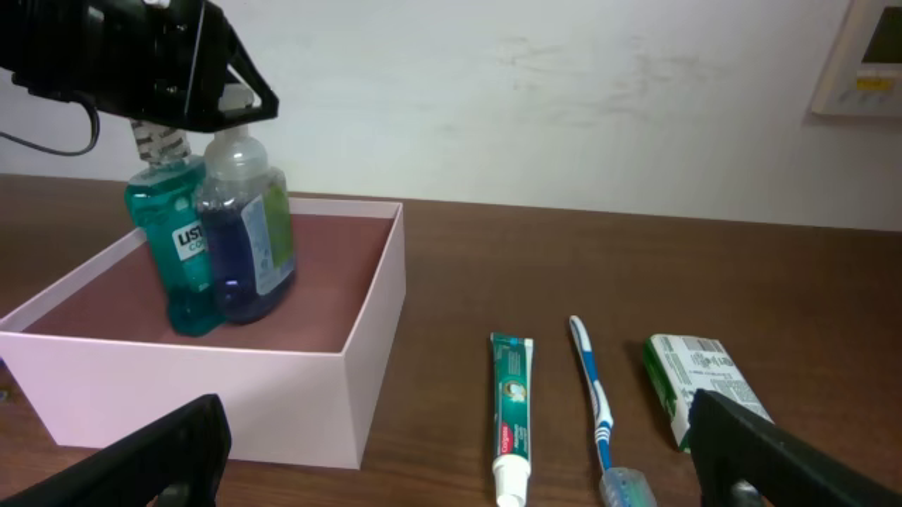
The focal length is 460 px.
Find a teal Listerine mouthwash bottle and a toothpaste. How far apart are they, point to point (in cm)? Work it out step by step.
Teal Listerine mouthwash bottle: pixel (161, 188), depth ≈ 31.4 cm
Toothpaste: pixel (512, 349), depth ≈ 34.9 cm
Difference in the image plane ≈ 27.4 cm
Depth difference = 34.9 - 31.4 = 3.5 cm
Straight-line distance = √(difference in the image plane² + depth difference²) = √(27.4² + 3.5²) = 27.6 cm
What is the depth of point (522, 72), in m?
0.544
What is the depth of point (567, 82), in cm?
54.3
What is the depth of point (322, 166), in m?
0.637
